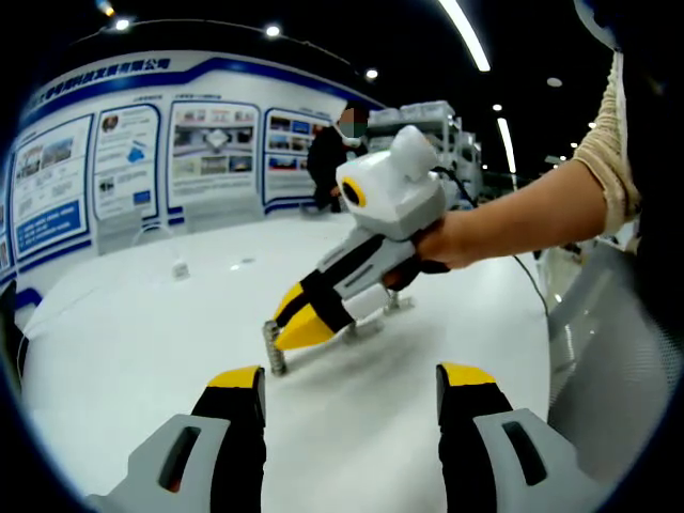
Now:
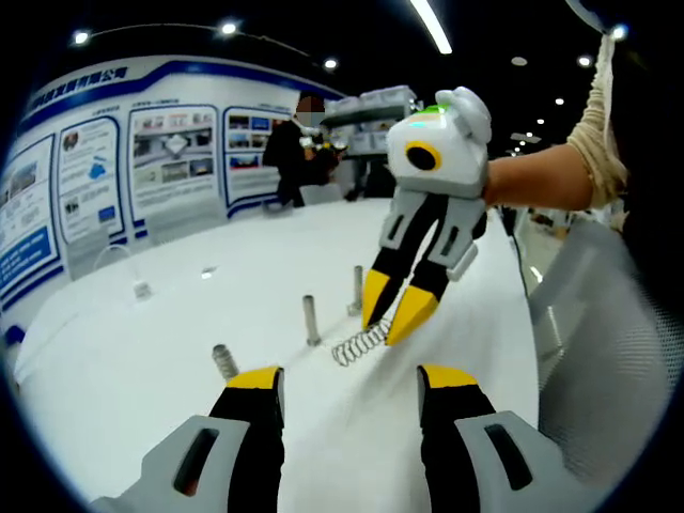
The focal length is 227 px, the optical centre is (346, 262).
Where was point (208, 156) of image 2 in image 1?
[248, 154]
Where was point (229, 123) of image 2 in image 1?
[270, 124]
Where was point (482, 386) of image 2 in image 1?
[500, 385]
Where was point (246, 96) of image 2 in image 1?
[288, 99]
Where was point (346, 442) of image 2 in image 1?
[375, 421]
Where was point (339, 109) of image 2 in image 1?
[379, 120]
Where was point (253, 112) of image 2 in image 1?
[294, 116]
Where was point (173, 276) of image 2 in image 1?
[211, 262]
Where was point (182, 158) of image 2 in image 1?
[222, 153]
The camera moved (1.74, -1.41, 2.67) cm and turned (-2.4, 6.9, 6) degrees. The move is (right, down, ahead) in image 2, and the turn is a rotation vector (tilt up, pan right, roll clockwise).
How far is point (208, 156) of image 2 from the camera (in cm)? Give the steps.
In image 1: (248, 154)
Lens distortion: too large to triangulate
Depth by eye ~ 173.1 cm
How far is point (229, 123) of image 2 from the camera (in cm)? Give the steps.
In image 1: (270, 124)
Lens distortion: too large to triangulate
Depth by eye ~ 178.5 cm
